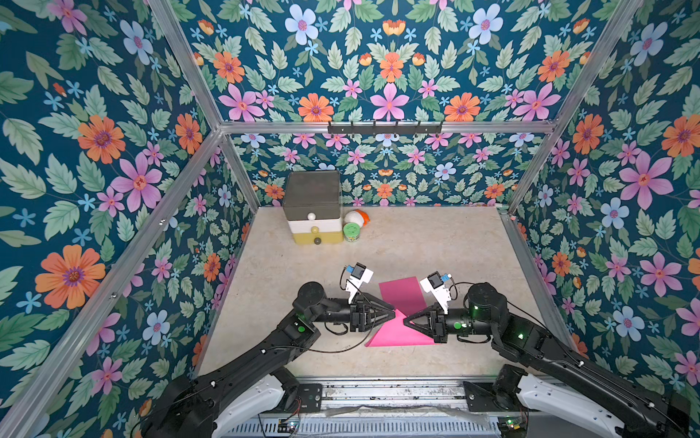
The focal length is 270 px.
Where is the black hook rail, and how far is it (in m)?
(374, 130), 0.948 m
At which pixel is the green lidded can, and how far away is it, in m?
(352, 231), 1.070 m
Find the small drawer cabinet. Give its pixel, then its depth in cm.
(312, 208), 94.5 cm
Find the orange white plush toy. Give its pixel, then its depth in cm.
(354, 215), 111.3 cm
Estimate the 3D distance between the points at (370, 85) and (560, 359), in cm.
85.8
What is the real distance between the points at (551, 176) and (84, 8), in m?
1.36
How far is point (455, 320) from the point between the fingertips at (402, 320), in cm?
12.5
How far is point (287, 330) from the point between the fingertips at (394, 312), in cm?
24.4
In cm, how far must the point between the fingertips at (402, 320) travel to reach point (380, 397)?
28.9
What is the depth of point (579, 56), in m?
0.80
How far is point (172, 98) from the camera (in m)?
0.76
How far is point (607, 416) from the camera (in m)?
0.50
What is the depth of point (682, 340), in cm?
59.9
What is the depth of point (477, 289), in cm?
54.8
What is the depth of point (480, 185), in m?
1.18
